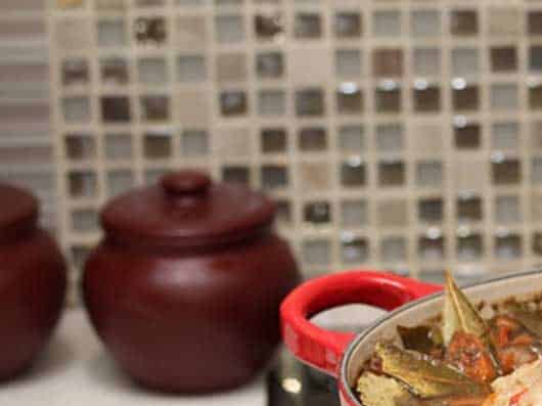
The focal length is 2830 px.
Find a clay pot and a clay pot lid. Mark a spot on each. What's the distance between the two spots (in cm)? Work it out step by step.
Clay pot: pixel (188, 283), depth ≈ 145.7 cm
Clay pot lid: pixel (186, 213), depth ≈ 147.3 cm
Offset in the image plane ≈ 3.8 cm
Depth offset = 147.3 − 145.7 = 1.6 cm
Straight-line distance = √(offset in the image plane² + depth offset²) = √(3.8² + 1.6²) = 4.1 cm
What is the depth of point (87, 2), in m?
1.568
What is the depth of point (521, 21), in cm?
158.7
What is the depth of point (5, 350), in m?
1.489
